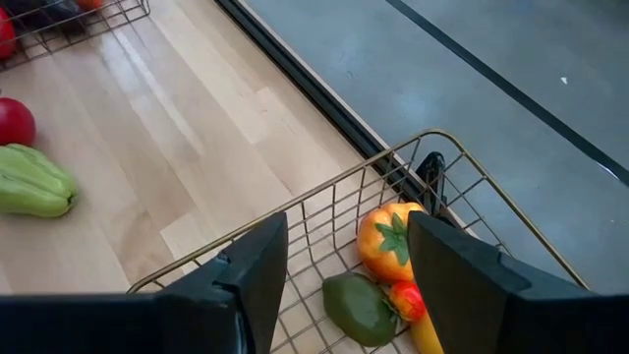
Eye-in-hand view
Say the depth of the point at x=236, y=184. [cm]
37.8
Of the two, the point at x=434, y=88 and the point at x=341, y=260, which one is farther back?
point at x=434, y=88
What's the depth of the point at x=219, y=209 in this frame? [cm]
36.4
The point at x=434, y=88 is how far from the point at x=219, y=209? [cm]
139.1
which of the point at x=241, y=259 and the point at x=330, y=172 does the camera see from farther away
point at x=330, y=172
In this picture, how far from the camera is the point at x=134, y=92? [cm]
42.8
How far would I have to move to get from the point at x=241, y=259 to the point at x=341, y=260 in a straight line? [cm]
28.6
